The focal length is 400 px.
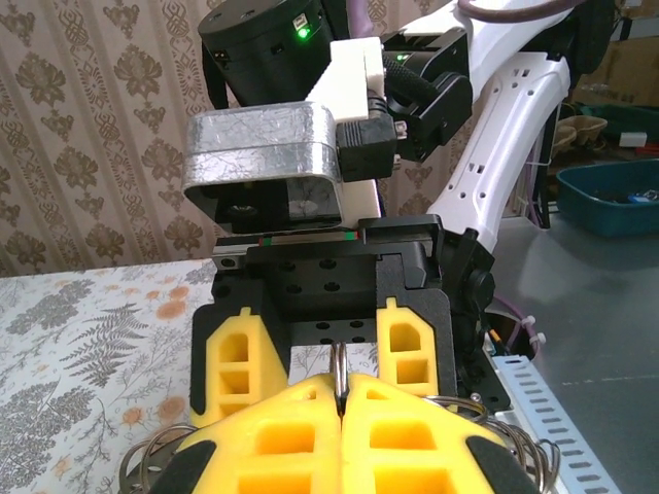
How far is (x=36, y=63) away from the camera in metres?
0.566

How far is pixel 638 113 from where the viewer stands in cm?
119.1

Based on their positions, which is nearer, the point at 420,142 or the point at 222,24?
the point at 222,24

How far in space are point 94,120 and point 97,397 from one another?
0.414 meters

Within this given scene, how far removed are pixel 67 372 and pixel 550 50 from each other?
617 millimetres

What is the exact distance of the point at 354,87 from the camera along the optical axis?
0.109 meters

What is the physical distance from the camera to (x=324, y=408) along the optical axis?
0.242 feet

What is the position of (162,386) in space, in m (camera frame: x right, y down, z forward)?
(-0.189, 0.154, 0.441)

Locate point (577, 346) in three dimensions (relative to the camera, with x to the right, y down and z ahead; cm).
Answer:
(27.7, 11.2, 45.1)

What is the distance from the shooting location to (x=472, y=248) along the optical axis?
0.366 metres

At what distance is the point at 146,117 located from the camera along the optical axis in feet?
2.009

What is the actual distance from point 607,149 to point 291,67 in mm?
1274

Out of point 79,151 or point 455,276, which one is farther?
point 79,151

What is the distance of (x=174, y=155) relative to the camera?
64.4cm

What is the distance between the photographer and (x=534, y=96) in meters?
0.363

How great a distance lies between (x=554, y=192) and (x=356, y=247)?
0.707 m

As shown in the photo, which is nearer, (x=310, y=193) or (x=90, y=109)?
(x=310, y=193)

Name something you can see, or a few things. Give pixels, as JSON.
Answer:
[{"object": "blue bin", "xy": [613, 197]}]
